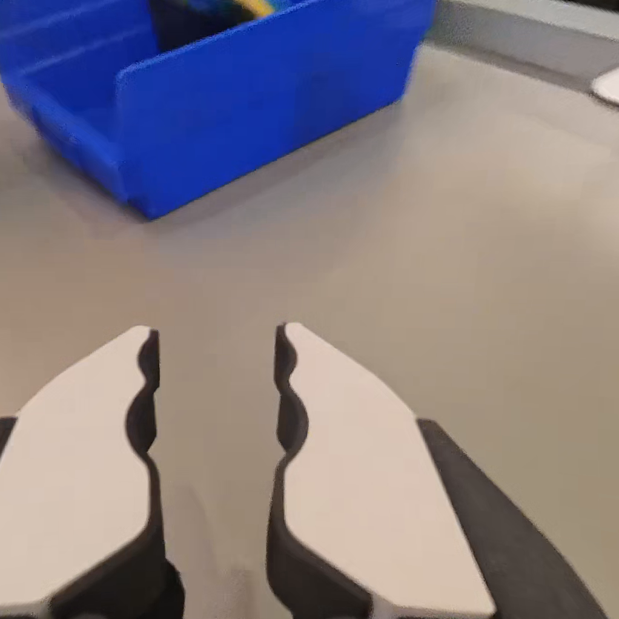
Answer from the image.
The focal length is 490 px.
Of the point at [376, 13] and the point at [452, 499], the one in front from the camera's view is the point at [452, 499].
From the viewpoint of this photo, the point at [338, 120] is 43.3 cm away.
From the lens, the point at [247, 175] is about 38.9 cm away.
